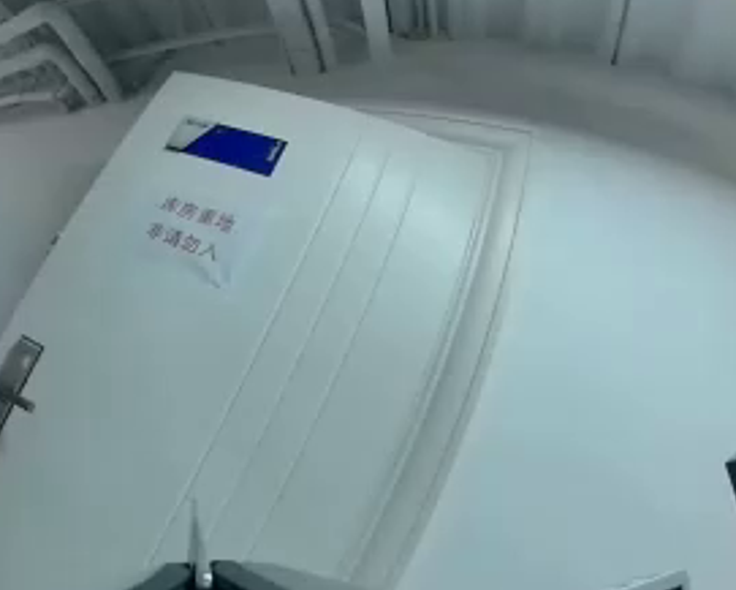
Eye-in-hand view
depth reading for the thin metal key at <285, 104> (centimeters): not in this picture
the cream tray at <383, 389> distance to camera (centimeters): cream tray not visible
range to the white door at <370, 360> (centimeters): 83
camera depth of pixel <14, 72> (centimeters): 139
